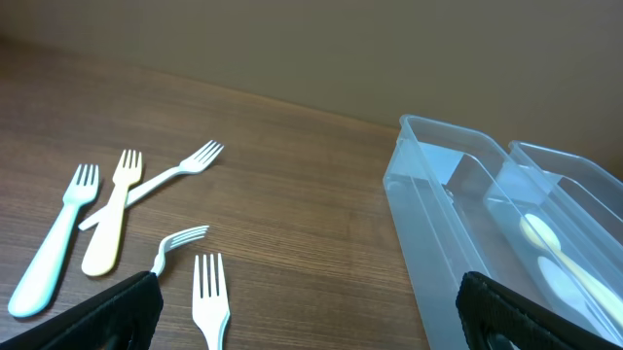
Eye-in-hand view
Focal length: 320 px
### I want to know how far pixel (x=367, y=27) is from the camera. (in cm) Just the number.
52.5

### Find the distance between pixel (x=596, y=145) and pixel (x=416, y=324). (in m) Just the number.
0.631

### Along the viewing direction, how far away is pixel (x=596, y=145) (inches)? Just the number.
24.9

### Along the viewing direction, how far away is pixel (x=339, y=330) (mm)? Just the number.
255

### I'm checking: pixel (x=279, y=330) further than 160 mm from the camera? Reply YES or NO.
YES

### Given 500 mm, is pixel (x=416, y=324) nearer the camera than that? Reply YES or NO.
YES

